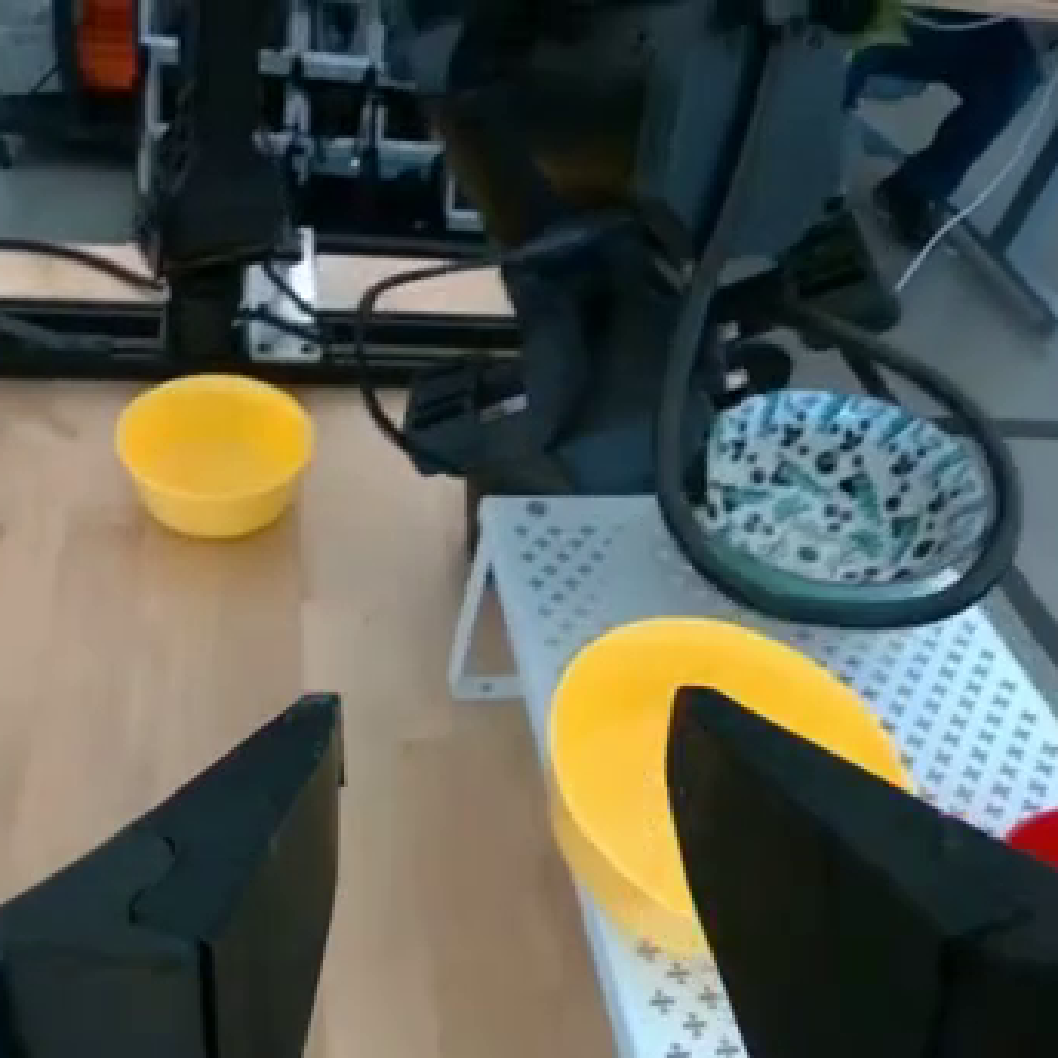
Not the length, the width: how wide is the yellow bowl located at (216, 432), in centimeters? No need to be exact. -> That'd be about 12 centimeters.
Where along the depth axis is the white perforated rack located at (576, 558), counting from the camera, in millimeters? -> The white perforated rack located at (576, 558) sits about 444 millimeters away.
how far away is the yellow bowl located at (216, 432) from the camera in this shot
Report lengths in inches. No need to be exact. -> It's roughly 26 inches from the lens.
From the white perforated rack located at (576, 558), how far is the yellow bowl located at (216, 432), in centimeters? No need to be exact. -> approx 30 centimeters
